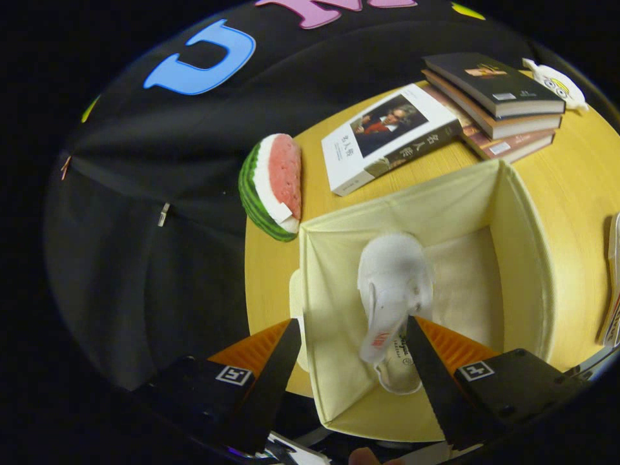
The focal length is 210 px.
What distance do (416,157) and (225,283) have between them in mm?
913

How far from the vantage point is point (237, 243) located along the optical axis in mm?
994

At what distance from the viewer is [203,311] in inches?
30.63

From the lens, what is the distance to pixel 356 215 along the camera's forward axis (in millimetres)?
176

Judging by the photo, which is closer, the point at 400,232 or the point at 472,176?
the point at 472,176

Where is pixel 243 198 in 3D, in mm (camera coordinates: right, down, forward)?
(-148, -85, 448)

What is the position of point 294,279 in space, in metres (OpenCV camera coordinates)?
(-0.038, 0.119, 0.460)

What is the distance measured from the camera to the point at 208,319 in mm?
776

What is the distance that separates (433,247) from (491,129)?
0.220 m

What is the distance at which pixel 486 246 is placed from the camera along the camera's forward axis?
19.0cm

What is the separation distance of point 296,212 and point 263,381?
1.256 ft

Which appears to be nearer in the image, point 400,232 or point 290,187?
point 400,232

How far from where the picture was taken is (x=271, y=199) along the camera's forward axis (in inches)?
15.64

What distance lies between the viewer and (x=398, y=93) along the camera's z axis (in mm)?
300

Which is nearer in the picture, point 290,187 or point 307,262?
point 307,262

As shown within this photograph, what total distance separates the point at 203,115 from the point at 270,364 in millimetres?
731

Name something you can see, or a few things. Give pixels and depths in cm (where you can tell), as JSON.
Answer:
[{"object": "table", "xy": [580, 181]}, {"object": "white book", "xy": [387, 135], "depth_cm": 30.0}, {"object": "cream fabric storage box", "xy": [519, 258], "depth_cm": 10.8}, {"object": "watermelon-slice toy", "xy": [272, 187], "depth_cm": 39.6}, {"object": "small yellow-and-white toy", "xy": [558, 82]}]

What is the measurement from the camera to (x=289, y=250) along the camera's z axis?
0.499 meters
